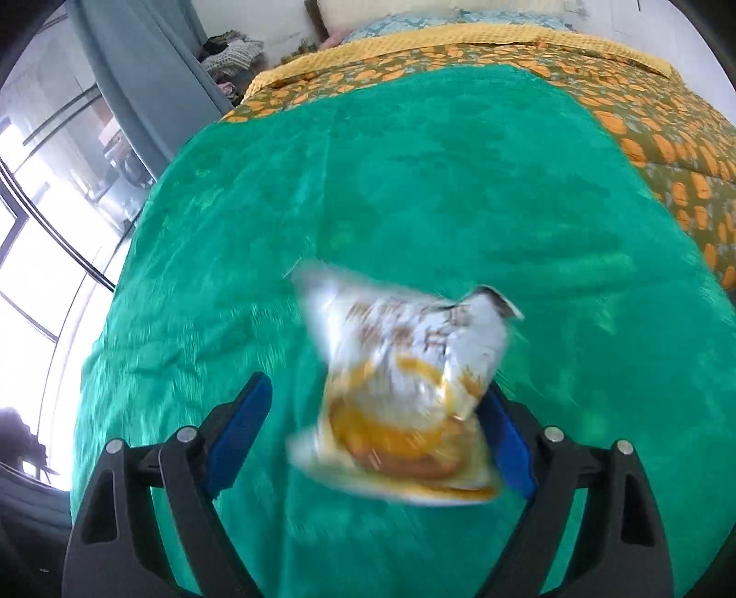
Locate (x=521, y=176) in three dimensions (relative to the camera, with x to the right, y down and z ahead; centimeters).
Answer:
(11.6, -9.6, 17.6)

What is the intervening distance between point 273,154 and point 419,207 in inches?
9.04

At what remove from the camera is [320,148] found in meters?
0.272

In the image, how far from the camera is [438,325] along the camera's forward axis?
0.286 feet

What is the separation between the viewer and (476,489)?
83 millimetres

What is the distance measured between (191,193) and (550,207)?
43.3 centimetres

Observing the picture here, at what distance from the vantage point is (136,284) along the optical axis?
0.267 meters

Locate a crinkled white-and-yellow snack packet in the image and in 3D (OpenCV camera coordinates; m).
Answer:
(405,390), at (0.012, 0.027, 0.086)

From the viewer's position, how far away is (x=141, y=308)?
0.762 feet

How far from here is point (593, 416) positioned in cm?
9.0

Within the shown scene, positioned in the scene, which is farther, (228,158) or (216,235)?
(228,158)

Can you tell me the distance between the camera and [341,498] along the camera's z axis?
0.105m

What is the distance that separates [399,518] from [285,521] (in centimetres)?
5.6

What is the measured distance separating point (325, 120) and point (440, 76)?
0.688 ft

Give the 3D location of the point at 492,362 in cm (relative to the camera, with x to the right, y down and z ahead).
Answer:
(3.9, 1.8, 8.0)

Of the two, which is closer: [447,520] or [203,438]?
[203,438]

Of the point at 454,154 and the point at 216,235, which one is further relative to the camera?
the point at 216,235

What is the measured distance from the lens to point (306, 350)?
151 mm
